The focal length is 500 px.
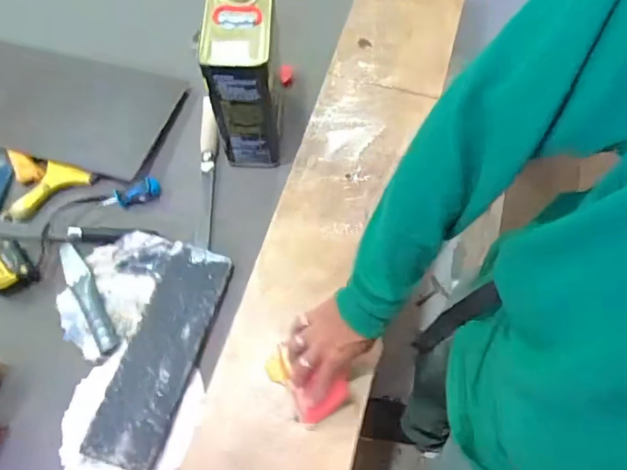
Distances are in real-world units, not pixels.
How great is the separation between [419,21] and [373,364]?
2.125 feet

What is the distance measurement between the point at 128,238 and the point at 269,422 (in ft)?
1.129

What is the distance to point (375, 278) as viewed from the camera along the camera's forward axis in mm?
523

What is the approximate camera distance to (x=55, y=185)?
31.20 inches

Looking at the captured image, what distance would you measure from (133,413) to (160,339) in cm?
9.8

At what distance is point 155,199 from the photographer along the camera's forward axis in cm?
80.5

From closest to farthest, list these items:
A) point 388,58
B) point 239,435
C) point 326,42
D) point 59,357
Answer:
point 239,435 < point 59,357 < point 388,58 < point 326,42

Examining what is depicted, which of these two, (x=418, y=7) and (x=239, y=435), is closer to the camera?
(x=239, y=435)

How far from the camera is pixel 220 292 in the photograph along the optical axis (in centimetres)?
73.5

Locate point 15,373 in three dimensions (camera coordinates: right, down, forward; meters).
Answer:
(-0.413, 0.192, 0.711)

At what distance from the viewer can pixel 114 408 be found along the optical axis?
25.56 inches

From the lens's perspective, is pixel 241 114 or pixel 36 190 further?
pixel 36 190

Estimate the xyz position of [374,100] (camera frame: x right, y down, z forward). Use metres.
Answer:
(0.107, -0.235, 0.857)

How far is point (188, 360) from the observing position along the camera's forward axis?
68.9cm

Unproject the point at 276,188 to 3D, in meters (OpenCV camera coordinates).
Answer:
(-0.060, -0.077, 0.814)

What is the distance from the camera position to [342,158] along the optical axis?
2.616 feet

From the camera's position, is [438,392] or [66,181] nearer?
[66,181]

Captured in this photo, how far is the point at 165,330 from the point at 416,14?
2.391 feet

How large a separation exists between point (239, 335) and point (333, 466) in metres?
0.206

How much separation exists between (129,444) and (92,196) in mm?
378

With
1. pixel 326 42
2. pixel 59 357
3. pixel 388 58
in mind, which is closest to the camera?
pixel 59 357

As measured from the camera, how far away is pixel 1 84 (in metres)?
0.870

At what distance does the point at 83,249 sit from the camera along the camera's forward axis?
2.498ft
